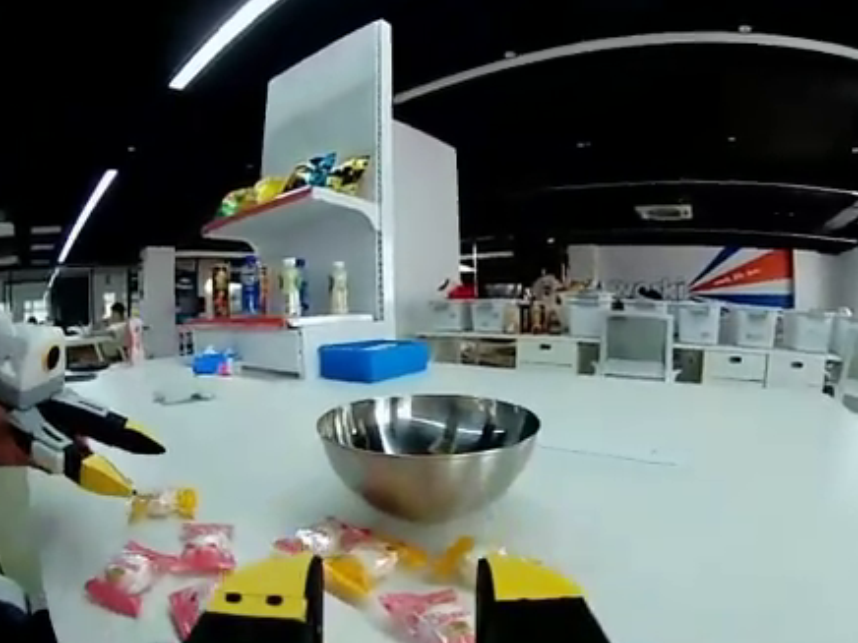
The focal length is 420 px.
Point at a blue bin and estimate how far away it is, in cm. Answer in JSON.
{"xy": [367, 360], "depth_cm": 103.4}
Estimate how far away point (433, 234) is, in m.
3.40
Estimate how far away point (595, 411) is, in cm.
69.6
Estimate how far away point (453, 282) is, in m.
3.55
